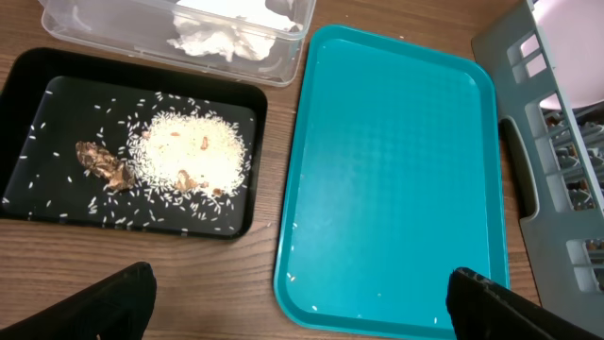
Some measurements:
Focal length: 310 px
**Question:** Teleop check: in the wrist view, should I jog up or down to line up with the black tray at (97, 79), and how far? Reply in plain English.
**Answer:** The up/down offset of the black tray at (97, 79) from the tool axis, in the tool frame, is 10 mm up.

**Question:** How far away from the viewer does the black tray at (97, 79) sit? Reply in plain English.
**Answer:** The distance between the lens and the black tray at (97, 79) is 365 mm.

**Question:** Question for the scene: gripper goes 430 mm ahead in its facing direction — is the teal tray at (393, 220) still beyond it?
**Answer:** No.

**Question:** What lateral offset separates the teal tray at (393, 220) from the gripper's fingertips? Reply in plain English.
**Answer:** For the fingers to line up with the teal tray at (393, 220), the hand should shift 117 mm to the right.

**Question:** What side-to-side motion aligns the claw with the black tray at (97, 79)? Reply in plain English.
**Answer:** The TCP must translate sideways to align with the black tray at (97, 79), by 246 mm to the left.

